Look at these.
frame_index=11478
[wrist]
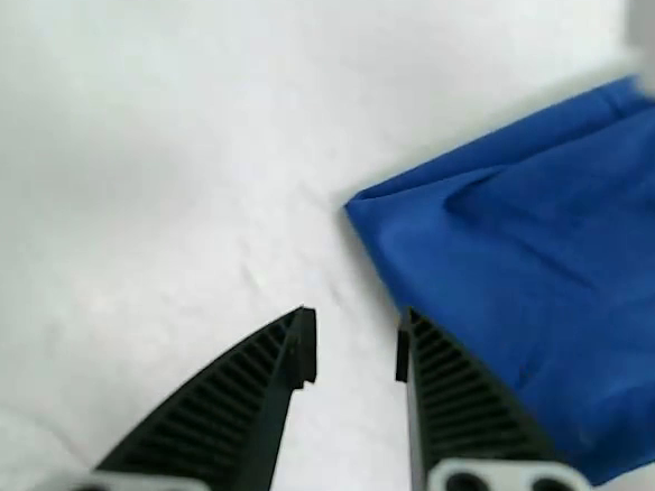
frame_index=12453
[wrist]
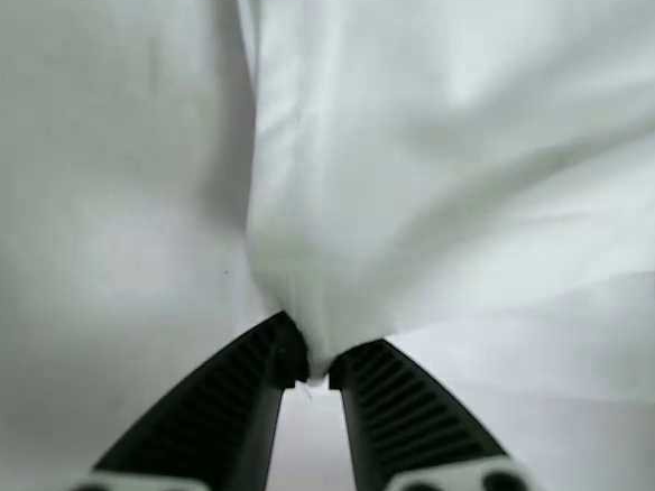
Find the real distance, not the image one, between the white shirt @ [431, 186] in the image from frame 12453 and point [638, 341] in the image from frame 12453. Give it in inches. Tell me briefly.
4 inches
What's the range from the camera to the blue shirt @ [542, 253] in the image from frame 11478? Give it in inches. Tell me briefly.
8 inches.
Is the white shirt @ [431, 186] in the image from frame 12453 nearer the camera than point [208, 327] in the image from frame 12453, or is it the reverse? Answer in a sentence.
The white shirt @ [431, 186] in the image from frame 12453 is closest.
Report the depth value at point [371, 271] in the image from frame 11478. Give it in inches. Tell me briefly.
Depth: 9 inches.
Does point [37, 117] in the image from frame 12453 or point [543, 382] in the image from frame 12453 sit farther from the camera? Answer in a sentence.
That would be point [543, 382] in the image from frame 12453.
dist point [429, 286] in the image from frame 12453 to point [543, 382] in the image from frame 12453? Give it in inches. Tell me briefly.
3 inches
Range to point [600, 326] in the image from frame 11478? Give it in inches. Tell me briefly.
Approximately 8 inches.
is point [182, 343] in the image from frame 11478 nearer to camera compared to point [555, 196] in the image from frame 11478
No.
